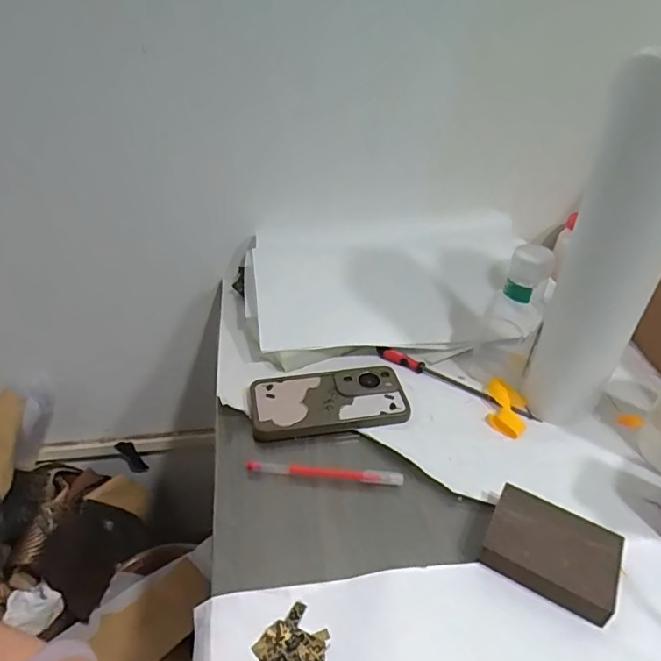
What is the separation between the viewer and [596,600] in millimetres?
381

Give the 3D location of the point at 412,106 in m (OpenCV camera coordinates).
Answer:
(0.084, -0.230, 0.531)

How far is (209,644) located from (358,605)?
4.37 inches

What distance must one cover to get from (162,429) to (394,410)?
0.53 metres

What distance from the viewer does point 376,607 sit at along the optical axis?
0.39m

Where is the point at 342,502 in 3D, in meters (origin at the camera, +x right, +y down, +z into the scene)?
(0.011, 0.155, 0.466)

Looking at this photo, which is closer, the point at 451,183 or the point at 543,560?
the point at 543,560

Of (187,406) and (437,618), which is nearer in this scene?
(437,618)

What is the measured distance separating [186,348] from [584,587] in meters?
0.58

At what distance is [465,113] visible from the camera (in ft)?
1.95

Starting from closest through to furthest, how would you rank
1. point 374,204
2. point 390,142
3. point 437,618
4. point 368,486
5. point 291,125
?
point 437,618, point 291,125, point 368,486, point 390,142, point 374,204

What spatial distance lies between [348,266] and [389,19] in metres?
0.34

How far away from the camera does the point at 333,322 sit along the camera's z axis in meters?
0.77

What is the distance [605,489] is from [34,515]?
0.75 m

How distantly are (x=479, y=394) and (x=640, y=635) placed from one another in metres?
0.26

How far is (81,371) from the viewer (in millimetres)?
764

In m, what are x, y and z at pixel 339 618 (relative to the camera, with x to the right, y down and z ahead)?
(0.007, 0.212, 0.382)

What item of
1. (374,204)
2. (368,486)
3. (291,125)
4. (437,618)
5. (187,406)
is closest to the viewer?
(437,618)

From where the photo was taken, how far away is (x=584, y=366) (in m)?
0.51

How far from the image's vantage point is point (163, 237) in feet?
1.70

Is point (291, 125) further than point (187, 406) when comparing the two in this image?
No

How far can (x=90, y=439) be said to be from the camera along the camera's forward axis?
35.43 inches

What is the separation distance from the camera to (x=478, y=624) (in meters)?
0.38
